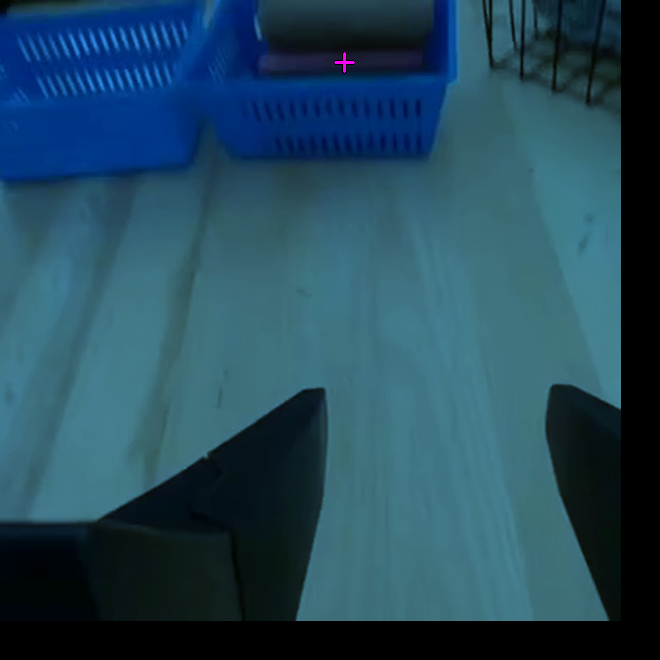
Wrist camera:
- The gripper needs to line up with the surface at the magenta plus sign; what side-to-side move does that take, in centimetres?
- It's 3.5 centimetres left.
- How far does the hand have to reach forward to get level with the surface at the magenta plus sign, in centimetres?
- Around 27.5 centimetres forward.
